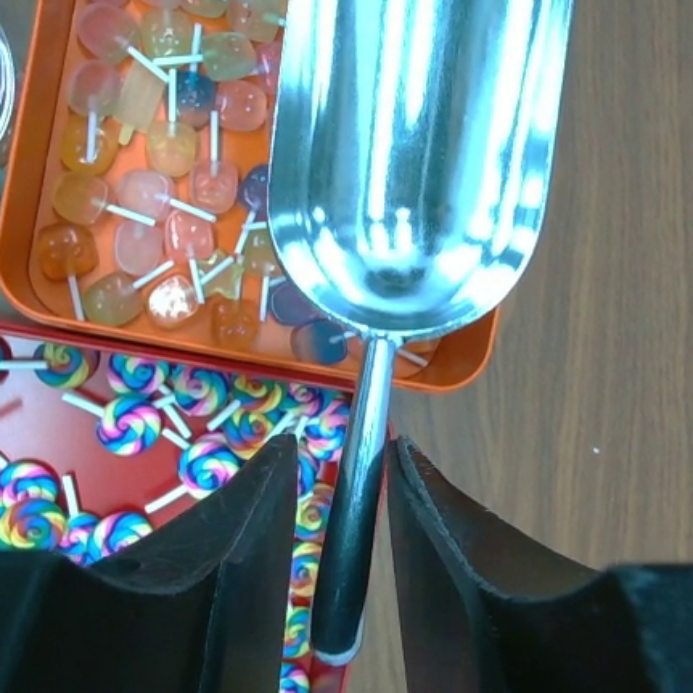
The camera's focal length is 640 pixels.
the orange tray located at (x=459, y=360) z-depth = 11 inches
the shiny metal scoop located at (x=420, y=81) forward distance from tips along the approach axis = 2 inches
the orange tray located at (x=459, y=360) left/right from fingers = right by 2 inches
